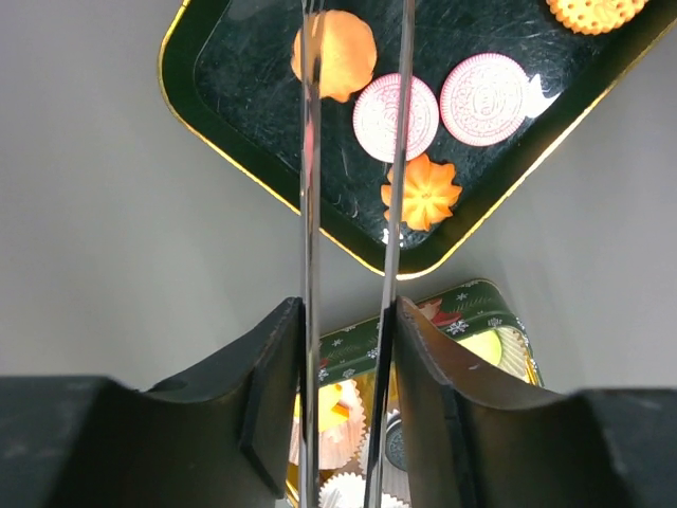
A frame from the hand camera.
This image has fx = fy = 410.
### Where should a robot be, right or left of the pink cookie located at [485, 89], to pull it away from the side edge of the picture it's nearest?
left

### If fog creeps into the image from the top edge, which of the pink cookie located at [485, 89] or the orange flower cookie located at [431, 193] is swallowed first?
the pink cookie

